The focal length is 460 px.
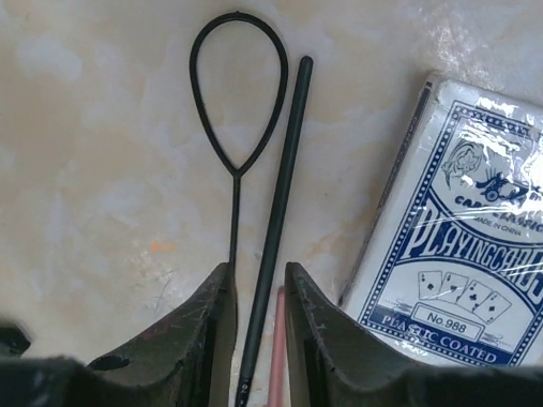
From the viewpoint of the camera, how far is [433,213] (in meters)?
0.143

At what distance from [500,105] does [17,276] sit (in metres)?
0.197

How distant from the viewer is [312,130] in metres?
0.160

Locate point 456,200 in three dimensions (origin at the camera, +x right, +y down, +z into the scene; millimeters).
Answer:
(56, -1, 140)

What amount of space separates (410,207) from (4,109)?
0.504ft

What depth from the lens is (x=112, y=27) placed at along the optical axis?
16.0 centimetres

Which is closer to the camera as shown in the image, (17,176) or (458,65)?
(458,65)

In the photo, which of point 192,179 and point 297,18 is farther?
point 192,179

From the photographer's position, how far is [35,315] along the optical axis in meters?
0.205

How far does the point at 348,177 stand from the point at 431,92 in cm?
4.1

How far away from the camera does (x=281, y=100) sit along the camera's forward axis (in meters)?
0.158

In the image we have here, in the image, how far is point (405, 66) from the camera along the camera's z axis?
14.9 centimetres

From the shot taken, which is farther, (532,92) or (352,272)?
(352,272)

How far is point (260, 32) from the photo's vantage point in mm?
153

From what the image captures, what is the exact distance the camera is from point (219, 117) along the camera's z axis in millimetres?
164

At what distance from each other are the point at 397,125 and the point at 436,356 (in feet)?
0.260

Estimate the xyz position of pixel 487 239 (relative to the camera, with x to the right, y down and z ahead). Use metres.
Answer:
(0.067, 0.011, 0.142)

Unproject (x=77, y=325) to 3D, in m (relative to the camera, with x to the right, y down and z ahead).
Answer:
(-0.085, 0.053, 0.202)

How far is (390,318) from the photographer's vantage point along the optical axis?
0.156 metres

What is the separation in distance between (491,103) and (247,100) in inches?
3.02

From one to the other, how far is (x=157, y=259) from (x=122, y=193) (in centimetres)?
3.0
